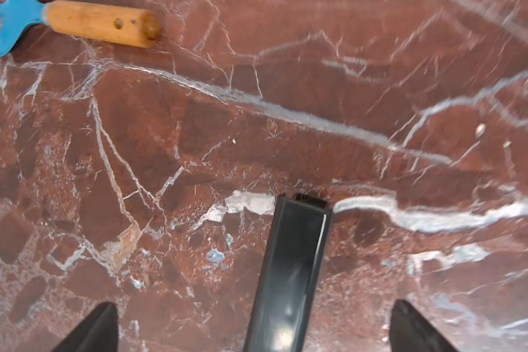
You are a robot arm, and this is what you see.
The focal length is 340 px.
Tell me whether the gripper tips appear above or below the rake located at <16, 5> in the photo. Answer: The gripper tips appear below the rake located at <16, 5> in the photo.
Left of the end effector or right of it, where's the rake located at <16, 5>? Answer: The answer is left.
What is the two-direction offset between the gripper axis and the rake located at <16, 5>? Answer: Move 7.1 inches to the left and 1.9 inches up.
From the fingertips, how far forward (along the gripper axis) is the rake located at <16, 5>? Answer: 8.3 inches along the approach axis.
